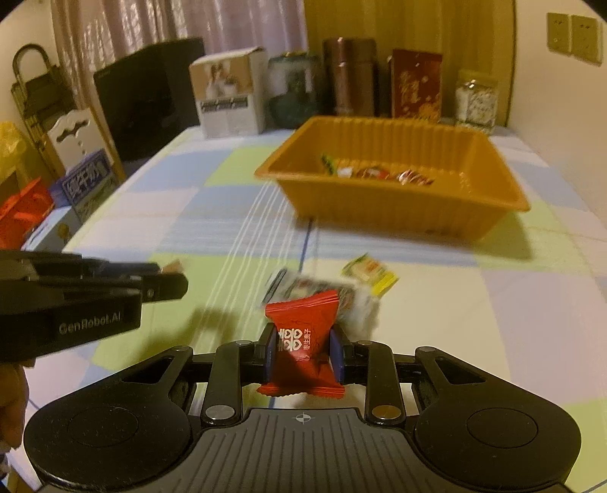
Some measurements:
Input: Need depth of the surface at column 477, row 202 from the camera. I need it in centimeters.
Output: 20.5
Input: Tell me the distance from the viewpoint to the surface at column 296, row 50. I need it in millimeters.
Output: 1110
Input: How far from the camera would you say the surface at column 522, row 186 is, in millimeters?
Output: 331
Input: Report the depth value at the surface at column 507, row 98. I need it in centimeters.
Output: 47.7
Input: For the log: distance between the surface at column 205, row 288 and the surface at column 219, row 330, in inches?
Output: 2.1
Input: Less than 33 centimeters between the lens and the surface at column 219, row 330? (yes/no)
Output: yes
